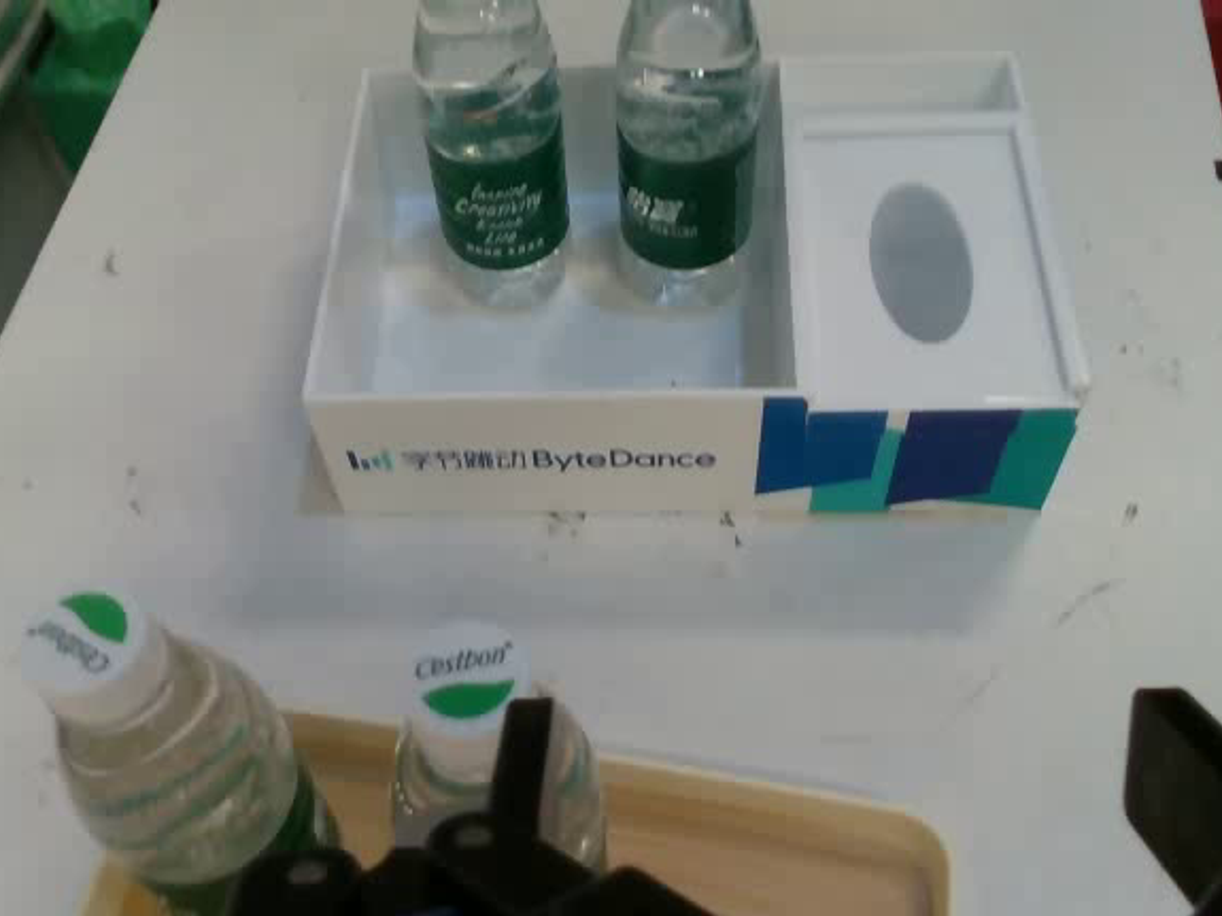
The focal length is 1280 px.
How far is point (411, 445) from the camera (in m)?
0.522
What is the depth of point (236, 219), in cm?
67.1
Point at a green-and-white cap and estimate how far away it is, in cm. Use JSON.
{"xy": [96, 657], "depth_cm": 31.2}
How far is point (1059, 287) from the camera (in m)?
0.512
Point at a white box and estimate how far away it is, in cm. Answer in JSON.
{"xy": [795, 398], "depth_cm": 48.8}
